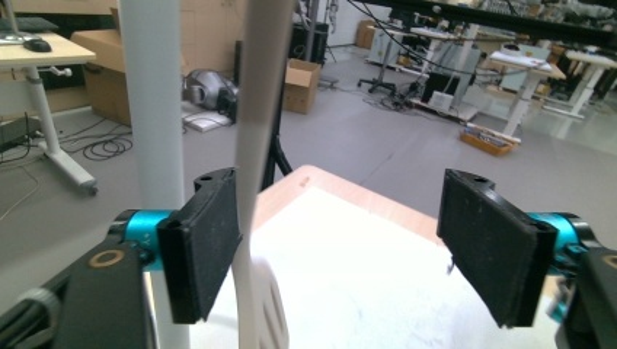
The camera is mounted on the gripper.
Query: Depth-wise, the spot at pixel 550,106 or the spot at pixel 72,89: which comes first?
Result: the spot at pixel 72,89
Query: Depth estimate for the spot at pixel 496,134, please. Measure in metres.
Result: 2.73m
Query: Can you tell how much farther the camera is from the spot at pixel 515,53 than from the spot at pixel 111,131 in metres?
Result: 1.11m
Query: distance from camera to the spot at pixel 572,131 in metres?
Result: 3.51m
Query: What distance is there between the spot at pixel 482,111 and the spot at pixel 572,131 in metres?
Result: 1.05m
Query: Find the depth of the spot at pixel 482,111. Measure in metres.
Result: 3.51m
